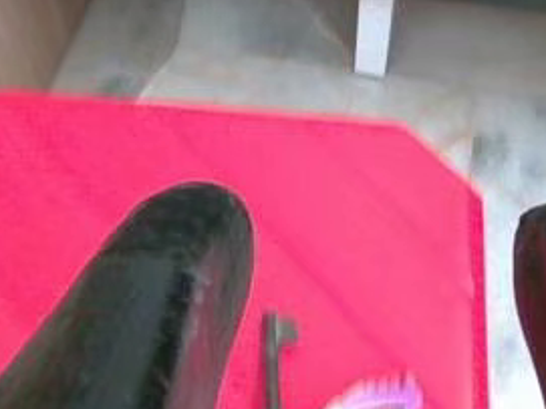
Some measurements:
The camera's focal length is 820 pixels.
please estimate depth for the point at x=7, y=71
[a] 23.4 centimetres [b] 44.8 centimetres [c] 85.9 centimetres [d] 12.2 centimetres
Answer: [c] 85.9 centimetres
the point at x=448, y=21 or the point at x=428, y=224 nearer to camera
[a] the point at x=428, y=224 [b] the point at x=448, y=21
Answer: [a] the point at x=428, y=224
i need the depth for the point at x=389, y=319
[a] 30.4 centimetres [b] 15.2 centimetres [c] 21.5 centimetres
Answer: [a] 30.4 centimetres
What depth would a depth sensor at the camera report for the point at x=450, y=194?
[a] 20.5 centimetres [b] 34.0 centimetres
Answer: [b] 34.0 centimetres
